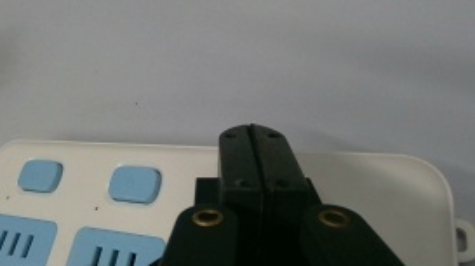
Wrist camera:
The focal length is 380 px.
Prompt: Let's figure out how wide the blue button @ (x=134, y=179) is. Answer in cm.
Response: My estimate is 1.2 cm.

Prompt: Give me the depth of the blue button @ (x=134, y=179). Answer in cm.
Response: Looks like 12.5 cm.

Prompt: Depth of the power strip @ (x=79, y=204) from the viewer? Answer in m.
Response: Estimated at 0.130 m.

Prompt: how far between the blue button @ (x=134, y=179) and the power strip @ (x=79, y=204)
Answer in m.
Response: My estimate is 0.022 m.

